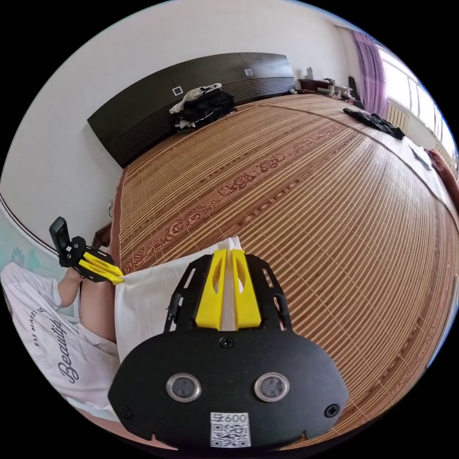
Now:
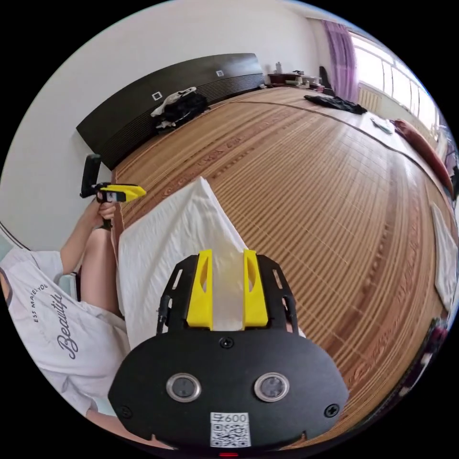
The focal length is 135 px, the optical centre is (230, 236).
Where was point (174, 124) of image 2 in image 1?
[194, 125]
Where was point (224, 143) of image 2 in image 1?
[256, 161]
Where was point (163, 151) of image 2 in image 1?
[178, 158]
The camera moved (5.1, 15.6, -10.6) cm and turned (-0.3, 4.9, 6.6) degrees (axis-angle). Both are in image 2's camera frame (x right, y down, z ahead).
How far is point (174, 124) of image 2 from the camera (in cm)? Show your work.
Same point in image 1: (194, 125)
Lens distortion: too large to triangulate
Depth ≈ 80.8 cm
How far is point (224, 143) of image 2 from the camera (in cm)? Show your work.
Same point in image 1: (256, 161)
Lens distortion: too large to triangulate
Depth ≈ 52.7 cm
